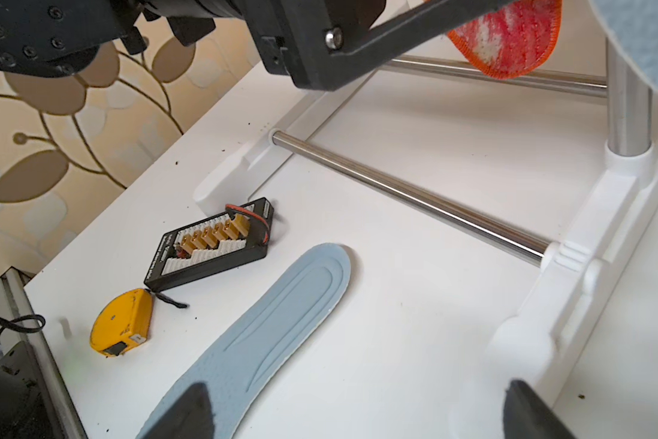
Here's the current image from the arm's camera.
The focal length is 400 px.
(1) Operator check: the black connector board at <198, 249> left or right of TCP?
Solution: Left
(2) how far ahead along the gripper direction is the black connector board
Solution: ~0.296 metres
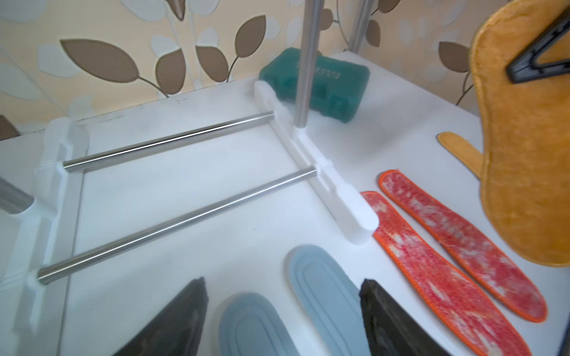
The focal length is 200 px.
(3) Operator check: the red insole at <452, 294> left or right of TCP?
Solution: Right
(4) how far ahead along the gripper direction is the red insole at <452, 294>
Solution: ~0.095 metres
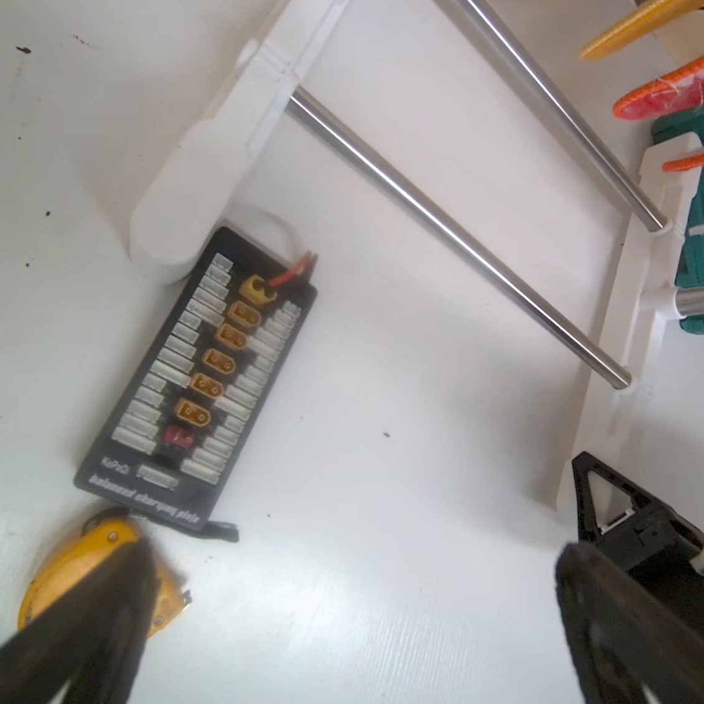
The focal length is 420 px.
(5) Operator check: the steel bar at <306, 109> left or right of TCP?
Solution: Left
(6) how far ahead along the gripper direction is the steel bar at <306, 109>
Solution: ~0.246 metres
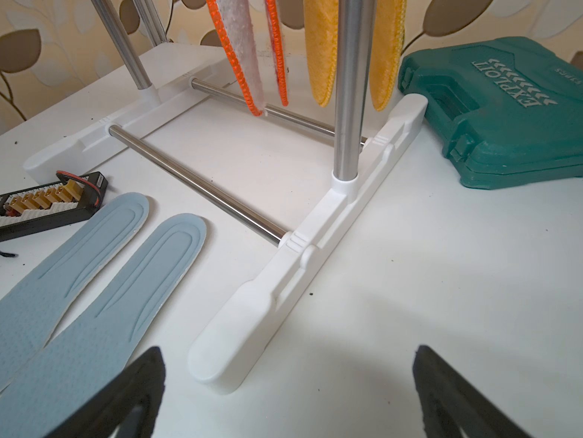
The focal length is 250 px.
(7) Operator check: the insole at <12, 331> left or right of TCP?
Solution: Left
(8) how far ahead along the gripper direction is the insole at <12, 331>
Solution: ~0.108 metres
